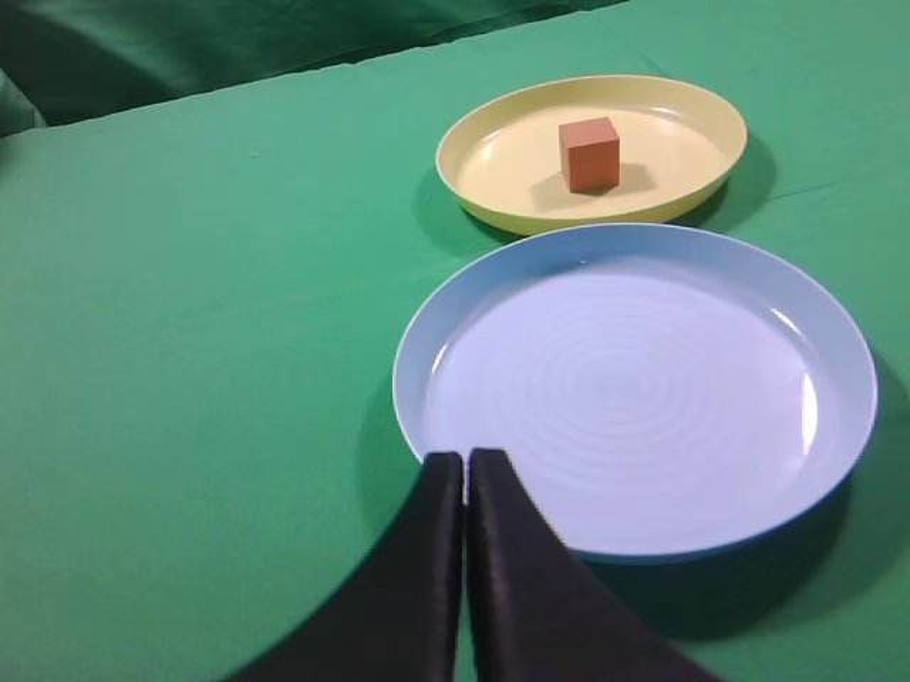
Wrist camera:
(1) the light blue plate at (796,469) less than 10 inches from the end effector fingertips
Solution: yes
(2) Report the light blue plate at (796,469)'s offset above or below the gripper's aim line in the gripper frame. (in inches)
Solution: The TCP, moving up or down in the gripper's frame to center on the light blue plate at (796,469), needs to go 3.1 inches down.
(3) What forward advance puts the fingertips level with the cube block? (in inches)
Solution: About 13.6 inches along the axis.
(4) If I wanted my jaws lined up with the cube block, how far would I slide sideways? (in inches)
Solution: Roughly 3.1 inches to the right for the cube block.
